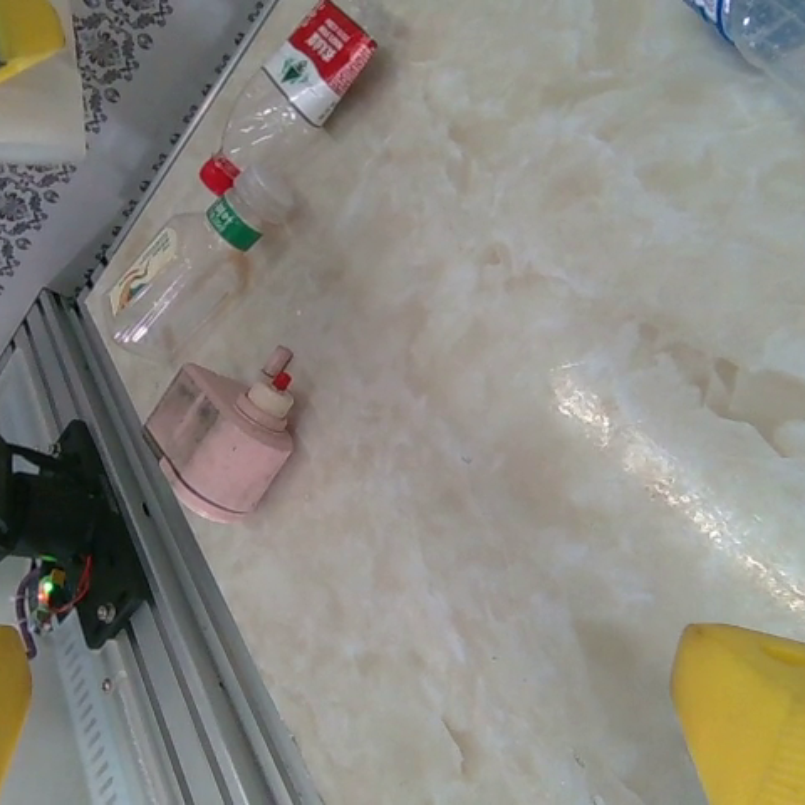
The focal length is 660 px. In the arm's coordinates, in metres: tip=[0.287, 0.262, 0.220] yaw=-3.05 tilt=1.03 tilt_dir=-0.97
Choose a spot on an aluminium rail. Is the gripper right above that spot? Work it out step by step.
Aluminium rail: pixel (146, 554)
Spot straight below the gripper: (703, 670)
Error right in the image ~ -0.354 m
Error up in the image ~ 0.084 m
Image right, in the arm's axes = (cos(yaw), sin(yaw)) = (cos(-3.05), sin(-3.05)) = (-0.996, -0.091)
Image up, in the arm's axes = (-sin(yaw), cos(yaw)) = (0.091, -0.996)
Move = error right * image right + error up * image up = -0.354 * (-0.996, -0.091) + 0.084 * (0.091, -0.996) = (0.360, -0.051) m
New position = tip + move = (0.287, 0.262) + (0.360, -0.051) = (0.647, 0.211) m
Length of the move = sqrt(0.360**2 + (-0.051)**2) = 0.364 m
Lined up (within 0.02 m)? 0.364 >= 0.02, so no
